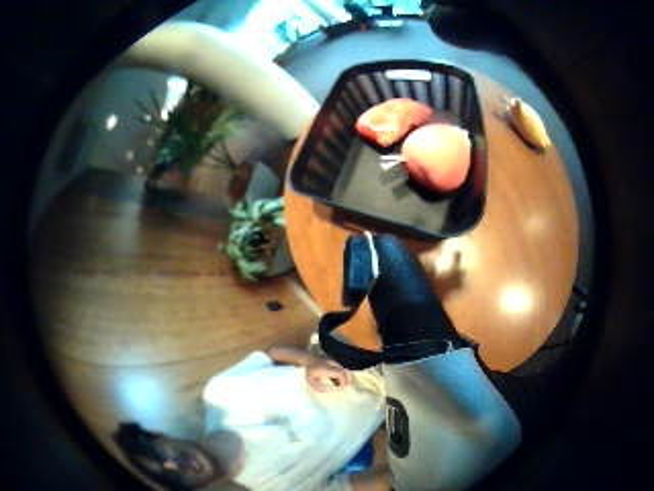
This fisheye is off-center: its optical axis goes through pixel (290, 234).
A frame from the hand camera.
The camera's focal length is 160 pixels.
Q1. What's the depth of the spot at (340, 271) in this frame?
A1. 331 millimeters, roughly.

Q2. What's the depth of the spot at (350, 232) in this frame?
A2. 326 millimeters, roughly.

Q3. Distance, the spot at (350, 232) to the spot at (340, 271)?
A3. Estimated: 87 millimeters.

